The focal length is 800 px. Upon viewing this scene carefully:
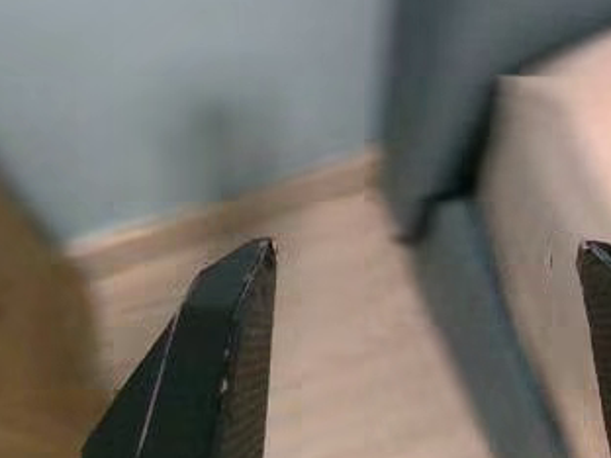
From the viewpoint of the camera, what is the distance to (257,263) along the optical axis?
102mm

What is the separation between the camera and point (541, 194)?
477mm

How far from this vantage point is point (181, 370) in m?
0.082

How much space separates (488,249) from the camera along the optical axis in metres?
0.640

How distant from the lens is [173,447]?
0.243ft

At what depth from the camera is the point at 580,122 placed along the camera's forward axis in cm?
43.9

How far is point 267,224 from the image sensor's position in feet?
2.645

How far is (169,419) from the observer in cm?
7.7

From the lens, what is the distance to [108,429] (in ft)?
0.255
